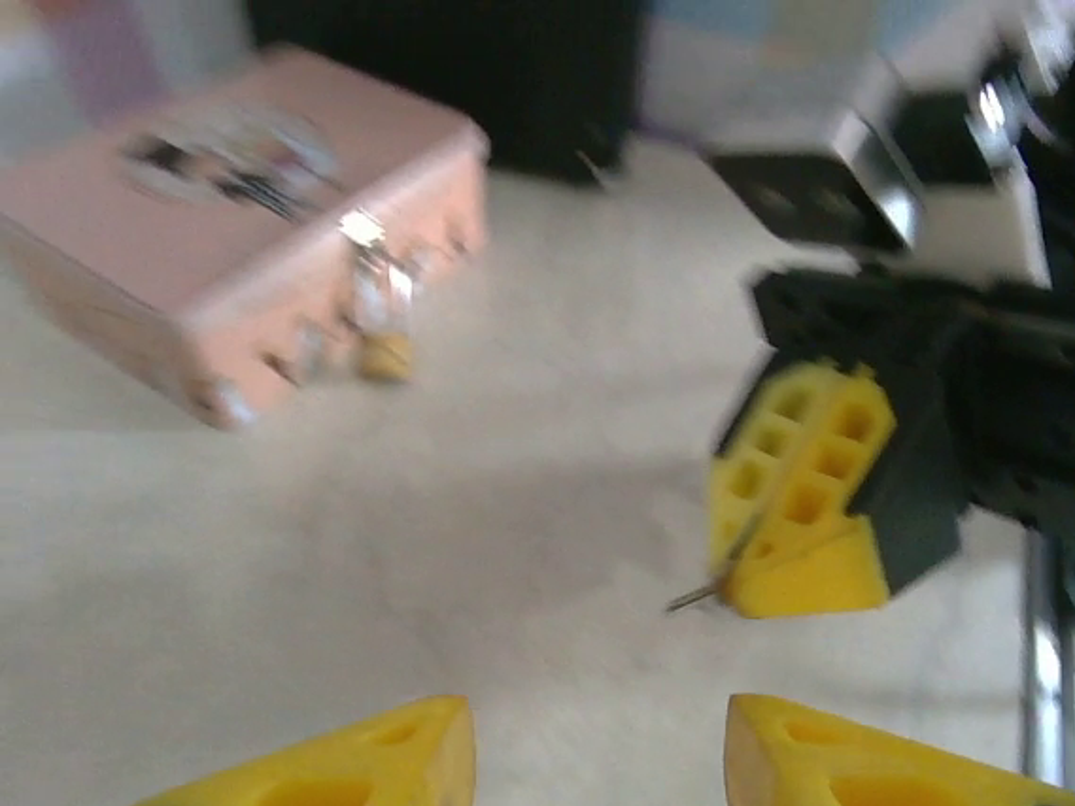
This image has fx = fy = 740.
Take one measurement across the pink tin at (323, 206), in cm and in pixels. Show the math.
Actual size ≈ 27.9 cm
Edges: (62, 324), (482, 136)
Apparent size = √((482 - 62)² + (324 - 136)²) = 460 px
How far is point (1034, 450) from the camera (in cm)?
18.9
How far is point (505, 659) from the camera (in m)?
0.346
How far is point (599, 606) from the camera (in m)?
0.367
